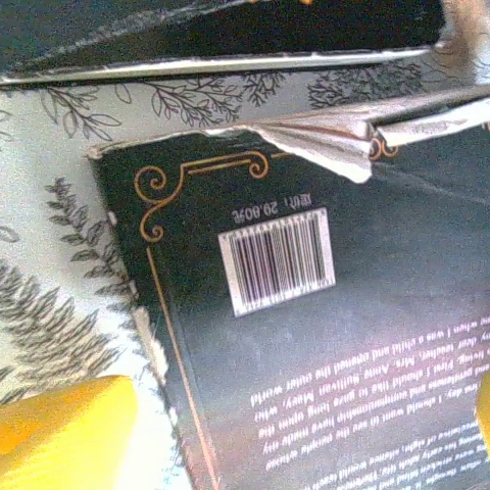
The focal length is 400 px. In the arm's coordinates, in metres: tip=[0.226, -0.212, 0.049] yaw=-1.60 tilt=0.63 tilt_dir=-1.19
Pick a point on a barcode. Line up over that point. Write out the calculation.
Barcode: pixel (277, 259)
Where the gripper would land: (265, 357)
Offset right in the image ≈ 0.003 m
Offset up in the image ≈ 0.028 m
Image right, in the arm's axes = (cos(yaw), sin(yaw)) = (cos(-1.60), sin(-1.60)) = (-0.029, -1.000)
Image up, in the arm's axes = (-sin(yaw), cos(yaw)) = (1.000, -0.029)
Move = offset right · image right + offset up · image up = 0.003 · (-0.029, -1.000) + 0.028 · (1.000, -0.029) = (0.028, -0.004) m
Goal = tip + move = (0.226, -0.212) + (0.028, -0.004) = (0.254, -0.216) m
Length of the move = √(0.028² + (-0.004)²) = 0.028 m
Lined up before moving (within 0.02 m)? 0.028 ≥ 0.02, so no
